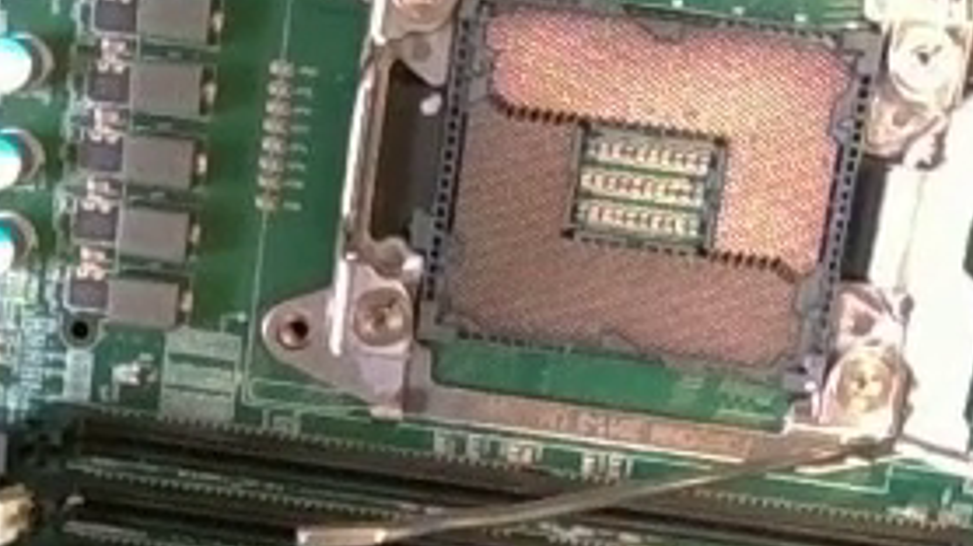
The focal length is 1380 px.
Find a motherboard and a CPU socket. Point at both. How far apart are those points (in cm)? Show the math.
Motherboard: pixel (897, 5), depth ≈ 19.3 cm
CPU socket: pixel (663, 194), depth ≈ 19.9 cm
Gap across the image ≈ 4.1 cm
Depth gap = 19.9 - 19.3 = 0.6 cm
Straight-line distance = √(gap across the image² + depth gap²) = √(4.1² + 0.6²) = 4.1 cm
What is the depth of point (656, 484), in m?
0.20
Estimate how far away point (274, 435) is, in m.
0.21
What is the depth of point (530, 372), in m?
0.20
